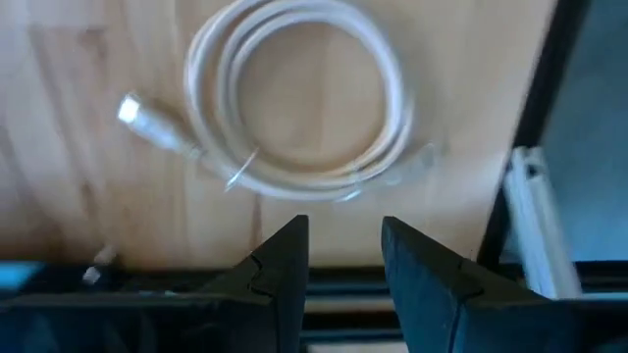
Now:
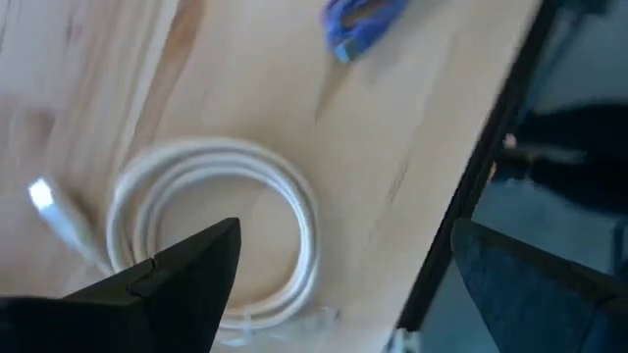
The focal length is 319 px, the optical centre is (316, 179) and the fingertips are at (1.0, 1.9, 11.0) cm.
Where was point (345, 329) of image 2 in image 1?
[455, 162]
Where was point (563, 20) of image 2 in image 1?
out of view
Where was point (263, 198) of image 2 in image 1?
[331, 44]
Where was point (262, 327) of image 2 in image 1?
[371, 175]
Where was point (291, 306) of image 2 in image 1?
[395, 148]
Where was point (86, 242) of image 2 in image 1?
[185, 143]
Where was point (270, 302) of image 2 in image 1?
[371, 151]
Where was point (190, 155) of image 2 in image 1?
[244, 15]
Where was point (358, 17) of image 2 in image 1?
out of view
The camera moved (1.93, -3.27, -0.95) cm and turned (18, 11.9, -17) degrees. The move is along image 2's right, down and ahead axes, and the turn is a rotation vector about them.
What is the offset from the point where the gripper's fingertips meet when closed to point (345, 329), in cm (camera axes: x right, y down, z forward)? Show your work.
Match in image 1: (455, 162)
Lens distortion: small
Corrected for the turn = (455, 162) rotated by (-18, -11.9, 17) degrees = (371, 293)
Shift in y = 293 - 329 = -36 px
Pixels from centre = 293 - 179 = 114 px
Depth = (focal length * move down - pixels from centre * move ahead) / shift = (319 * (-3.27) - 114 * (-0.95)) / (-36) = (-1043.13 - (-108.3)) / (-36) = -934.83 / (-36) = 26.0 cm
Right of the camera = (x - centre x) * depth / focal length = (345 - 316) * 26.0 / 319 = 2.4 cm
Down from the camera = (y - centre y) * depth / focal length = (329 - 179) * 26.0 / 319 = 12.2 cm
From the fingertips = (right, down, depth) - fingertips = (2.4, 12.2, 26.0) - (1.0, 1.9, 11.0) = (1.4, 10.3, 15.0) cm
Between the fingers? no
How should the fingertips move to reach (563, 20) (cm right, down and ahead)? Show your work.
Match in image 1: out of view, so can't triangulate
Depth ≈ 22.3 cm
Right of the camera ≈ 17.6 cm
Down from the camera ≈ -11.3 cm
From the fingertips = (right, down, depth) - fingertips = (17.6, -11.3, 22.3) - (1.0, 1.9, 11.0) = (16.6, -13.2, 11.3) cm
Between the fingers? no
